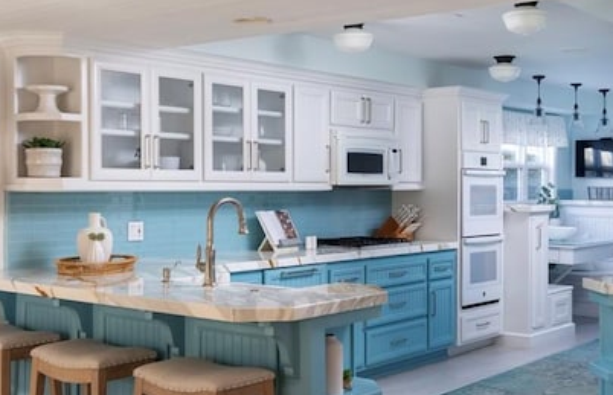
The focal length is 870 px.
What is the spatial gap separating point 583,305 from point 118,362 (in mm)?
6446

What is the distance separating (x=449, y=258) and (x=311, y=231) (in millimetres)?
1106

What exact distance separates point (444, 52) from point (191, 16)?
3.22 metres

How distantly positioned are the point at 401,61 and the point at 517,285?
2.11 m

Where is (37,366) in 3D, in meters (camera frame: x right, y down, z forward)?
(-1.16, 0.73, 3.76)

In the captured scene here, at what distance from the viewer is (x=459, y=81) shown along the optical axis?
297 inches

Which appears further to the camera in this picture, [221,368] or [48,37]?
[48,37]

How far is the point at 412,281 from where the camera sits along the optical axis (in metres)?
6.28

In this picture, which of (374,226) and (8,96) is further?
(374,226)

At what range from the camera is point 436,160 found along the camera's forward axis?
22.6 feet

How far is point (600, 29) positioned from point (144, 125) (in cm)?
320

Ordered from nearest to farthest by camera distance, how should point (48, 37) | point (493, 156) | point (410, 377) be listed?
point (48, 37) < point (410, 377) < point (493, 156)

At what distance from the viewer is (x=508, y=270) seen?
23.9 ft

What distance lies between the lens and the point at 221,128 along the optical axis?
533cm

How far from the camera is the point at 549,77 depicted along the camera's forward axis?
8.37 m

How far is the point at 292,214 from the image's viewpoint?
6231 mm

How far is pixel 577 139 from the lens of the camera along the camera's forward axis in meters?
10.0

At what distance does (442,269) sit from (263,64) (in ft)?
7.11

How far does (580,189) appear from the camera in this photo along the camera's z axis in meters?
9.96

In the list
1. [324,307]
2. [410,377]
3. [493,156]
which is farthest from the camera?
[493,156]

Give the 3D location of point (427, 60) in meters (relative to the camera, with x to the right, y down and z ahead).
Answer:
(1.00, -1.13, 7.12)

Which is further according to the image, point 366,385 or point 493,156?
point 493,156

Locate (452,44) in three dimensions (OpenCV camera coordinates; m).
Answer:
(1.07, -1.12, 6.39)
